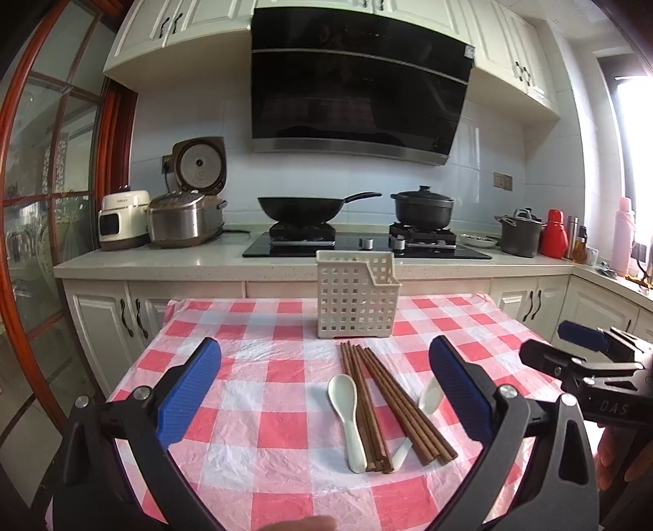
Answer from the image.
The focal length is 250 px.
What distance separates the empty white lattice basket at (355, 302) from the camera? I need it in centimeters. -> approx. 43.5 cm
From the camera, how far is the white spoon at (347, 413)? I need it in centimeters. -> approx. 26.6 cm
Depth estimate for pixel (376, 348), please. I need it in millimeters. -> approx. 424 mm
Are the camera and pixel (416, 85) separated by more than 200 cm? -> no
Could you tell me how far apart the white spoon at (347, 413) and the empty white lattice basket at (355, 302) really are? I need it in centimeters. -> approx. 20.5 cm
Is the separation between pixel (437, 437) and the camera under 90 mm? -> no
